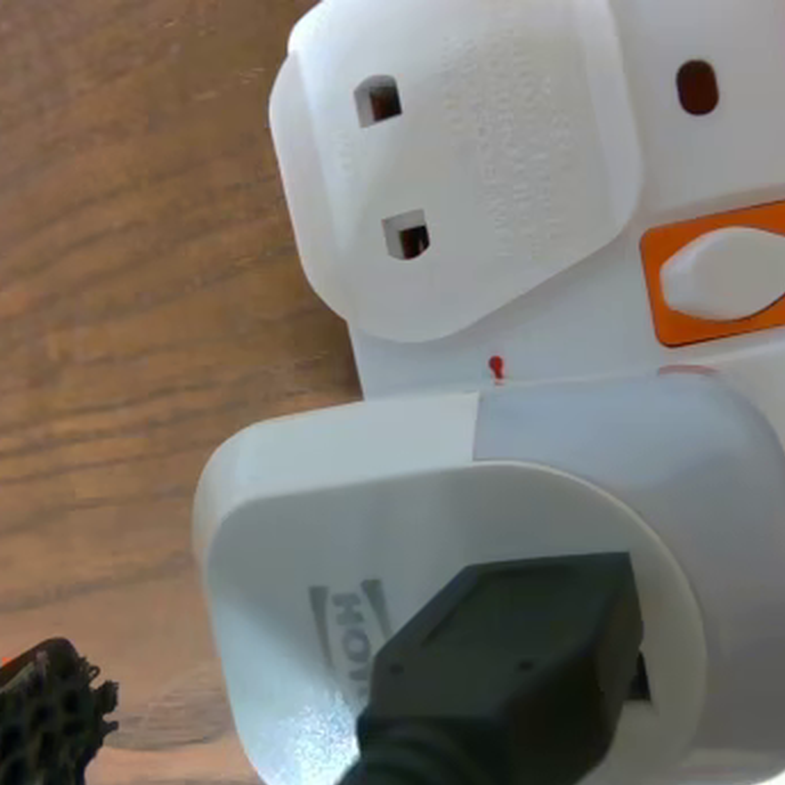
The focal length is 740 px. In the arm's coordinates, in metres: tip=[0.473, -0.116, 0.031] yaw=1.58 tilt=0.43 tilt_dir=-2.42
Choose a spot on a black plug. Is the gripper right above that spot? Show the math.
Black plug: at (503, 672)
Spot straight below the gripper: (431, 678)
Error right in the image ≈ 0.018 m
Error up in the image ≈ 0.023 m
Image right, in the arm's axes = (cos(yaw), sin(yaw)) = (cos(1.58), sin(1.58)) = (-0.009, 1.000)
Image up, in the arm's axes = (-sin(yaw), cos(yaw)) = (-1.000, -0.009)
Move = error right · image right + error up · image up = 0.018 · (-0.009, 1.000) + 0.023 · (-1.000, -0.009) = (-0.023, 0.018) m
Target = tip + move = (0.473, -0.116) + (-0.023, 0.018) = (0.450, -0.098) m
Distance to move = √((-0.023)² + 0.018²) = 0.029 m
Lined up (within 0.02 m)? 0.029 ≥ 0.02, so no
